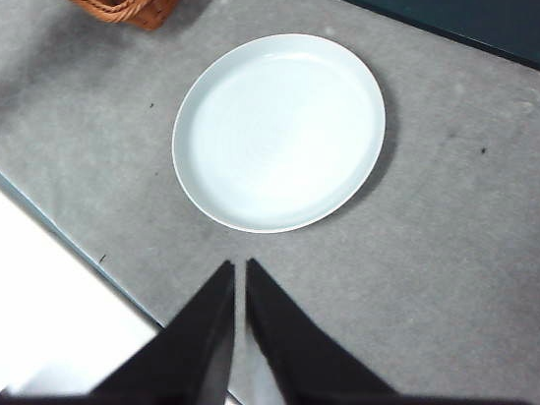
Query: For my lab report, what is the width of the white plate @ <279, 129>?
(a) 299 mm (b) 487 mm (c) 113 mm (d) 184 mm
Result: (d) 184 mm
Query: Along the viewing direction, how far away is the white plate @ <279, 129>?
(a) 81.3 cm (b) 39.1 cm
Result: (b) 39.1 cm
